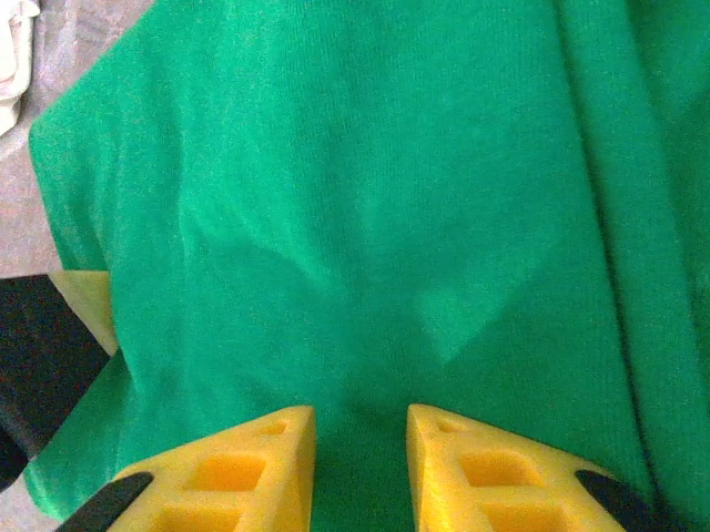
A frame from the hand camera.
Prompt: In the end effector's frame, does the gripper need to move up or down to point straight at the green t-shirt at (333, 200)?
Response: up

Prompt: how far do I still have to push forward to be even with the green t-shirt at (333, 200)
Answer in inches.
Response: 1.3

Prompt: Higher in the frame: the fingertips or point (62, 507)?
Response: the fingertips

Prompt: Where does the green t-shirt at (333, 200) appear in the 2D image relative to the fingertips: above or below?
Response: above

